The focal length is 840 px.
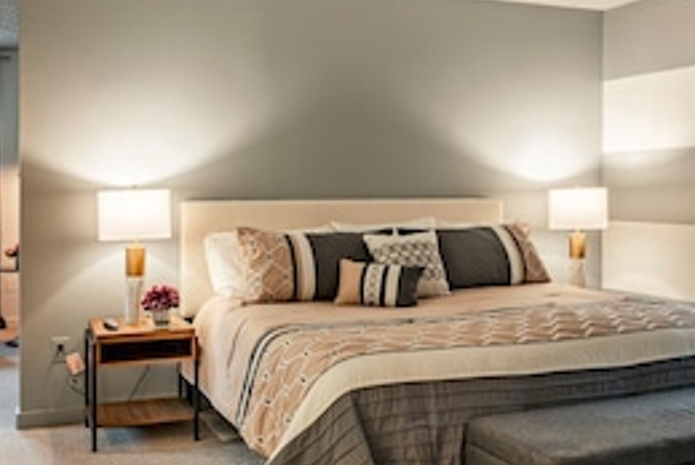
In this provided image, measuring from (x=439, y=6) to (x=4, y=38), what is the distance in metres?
3.97

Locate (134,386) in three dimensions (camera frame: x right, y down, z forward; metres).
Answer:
(-1.20, 0.86, 4.81)

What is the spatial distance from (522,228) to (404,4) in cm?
165

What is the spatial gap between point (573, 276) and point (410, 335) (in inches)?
99.9

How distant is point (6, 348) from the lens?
6.76 metres

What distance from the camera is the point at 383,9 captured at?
5.34 metres

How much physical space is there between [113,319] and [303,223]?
4.01 feet

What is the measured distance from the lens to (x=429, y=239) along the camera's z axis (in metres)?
4.61

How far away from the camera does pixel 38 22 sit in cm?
453

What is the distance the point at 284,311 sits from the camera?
3.99 meters

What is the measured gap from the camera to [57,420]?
184 inches

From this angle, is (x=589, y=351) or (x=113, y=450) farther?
(x=113, y=450)

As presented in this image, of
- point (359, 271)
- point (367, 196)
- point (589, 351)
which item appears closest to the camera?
point (589, 351)

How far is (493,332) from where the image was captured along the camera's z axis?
3.25 m

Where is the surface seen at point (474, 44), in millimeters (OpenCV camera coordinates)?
(865, -1288, 5619)

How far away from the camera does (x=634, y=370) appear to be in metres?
3.24

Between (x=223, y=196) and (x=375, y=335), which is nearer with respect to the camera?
(x=375, y=335)

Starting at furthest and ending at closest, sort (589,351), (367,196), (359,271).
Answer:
1. (367,196)
2. (359,271)
3. (589,351)

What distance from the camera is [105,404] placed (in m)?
4.53

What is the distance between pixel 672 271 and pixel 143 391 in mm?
3403

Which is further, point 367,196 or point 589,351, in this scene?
point 367,196

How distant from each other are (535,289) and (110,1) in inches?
113

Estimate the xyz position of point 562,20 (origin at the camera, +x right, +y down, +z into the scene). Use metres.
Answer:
(1.54, -1.52, 5.88)
